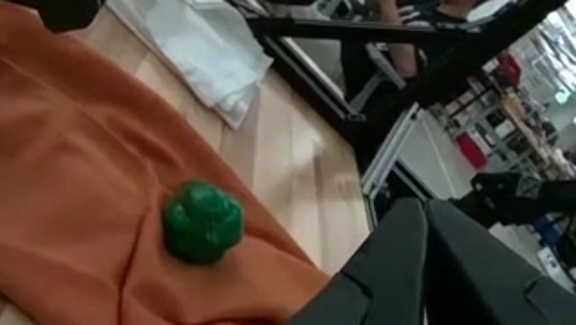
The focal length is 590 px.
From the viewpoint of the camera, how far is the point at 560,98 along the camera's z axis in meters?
4.245

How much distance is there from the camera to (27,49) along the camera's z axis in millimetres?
384

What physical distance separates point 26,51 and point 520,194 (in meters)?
0.740

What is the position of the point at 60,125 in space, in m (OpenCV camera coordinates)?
(-0.129, -0.022, 0.361)

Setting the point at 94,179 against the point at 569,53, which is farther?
the point at 569,53

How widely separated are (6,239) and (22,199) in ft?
0.088

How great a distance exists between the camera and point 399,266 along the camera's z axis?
0.251 ft

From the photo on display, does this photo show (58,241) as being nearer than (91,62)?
Yes

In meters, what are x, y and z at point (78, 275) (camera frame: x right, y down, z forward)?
(-0.098, 0.053, 0.301)

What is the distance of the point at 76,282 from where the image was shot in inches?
11.77

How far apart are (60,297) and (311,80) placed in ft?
1.998

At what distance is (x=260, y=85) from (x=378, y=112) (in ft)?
0.698

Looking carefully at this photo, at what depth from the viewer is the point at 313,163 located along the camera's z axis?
709 mm

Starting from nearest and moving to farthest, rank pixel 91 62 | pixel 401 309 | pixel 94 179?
pixel 401 309
pixel 94 179
pixel 91 62

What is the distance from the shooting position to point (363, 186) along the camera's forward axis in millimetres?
797

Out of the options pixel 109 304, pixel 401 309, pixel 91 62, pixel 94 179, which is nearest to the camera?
pixel 401 309

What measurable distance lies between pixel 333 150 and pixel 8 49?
0.493 m

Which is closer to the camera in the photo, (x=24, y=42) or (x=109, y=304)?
(x=109, y=304)

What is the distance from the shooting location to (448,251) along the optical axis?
8.2 centimetres

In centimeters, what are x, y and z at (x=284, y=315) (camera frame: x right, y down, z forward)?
(-0.1, 9.7, 38.3)

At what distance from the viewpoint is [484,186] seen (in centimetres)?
97.5

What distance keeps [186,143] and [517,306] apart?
398 millimetres

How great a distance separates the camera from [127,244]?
342 mm
